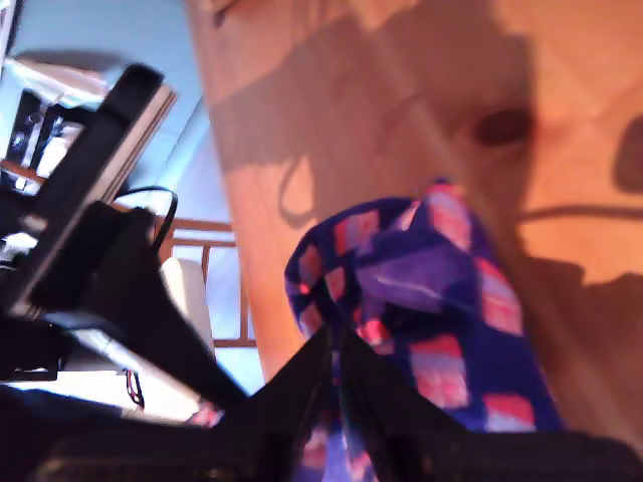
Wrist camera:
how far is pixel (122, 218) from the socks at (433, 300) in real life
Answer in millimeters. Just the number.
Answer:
88
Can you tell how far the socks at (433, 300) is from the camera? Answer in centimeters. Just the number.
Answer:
13.4
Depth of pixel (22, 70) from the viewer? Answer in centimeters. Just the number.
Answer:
190.0
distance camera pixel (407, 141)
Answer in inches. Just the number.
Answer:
8.8
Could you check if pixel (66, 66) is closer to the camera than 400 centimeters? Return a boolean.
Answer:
true
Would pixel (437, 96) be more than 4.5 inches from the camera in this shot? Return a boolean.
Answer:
true
